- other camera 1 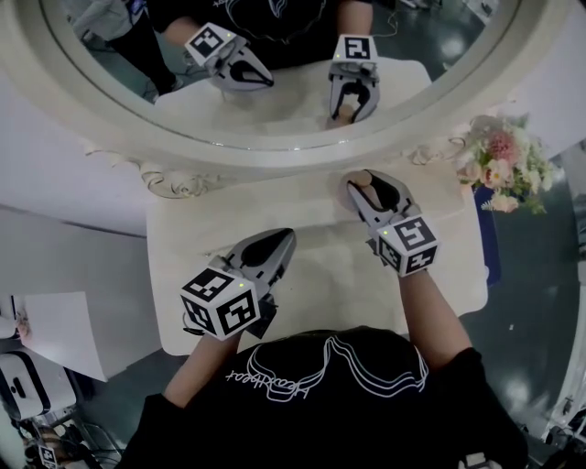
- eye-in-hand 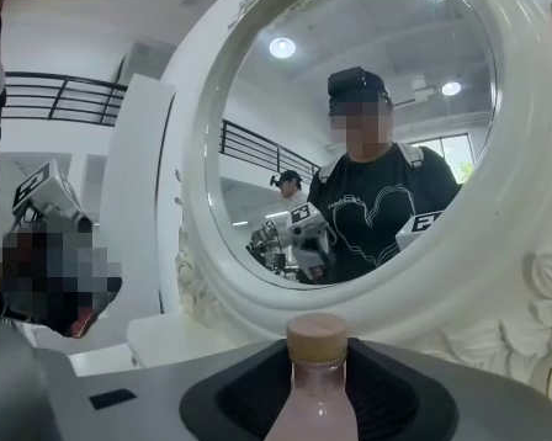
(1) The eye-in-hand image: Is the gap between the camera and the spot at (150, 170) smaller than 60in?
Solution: Yes
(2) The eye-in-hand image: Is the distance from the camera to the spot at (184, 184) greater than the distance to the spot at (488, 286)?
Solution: Yes
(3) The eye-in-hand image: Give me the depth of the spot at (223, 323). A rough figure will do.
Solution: Approx. 10in
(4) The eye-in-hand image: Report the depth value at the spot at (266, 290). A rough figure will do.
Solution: Approx. 7in
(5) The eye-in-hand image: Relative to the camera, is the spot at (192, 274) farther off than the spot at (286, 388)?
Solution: Yes
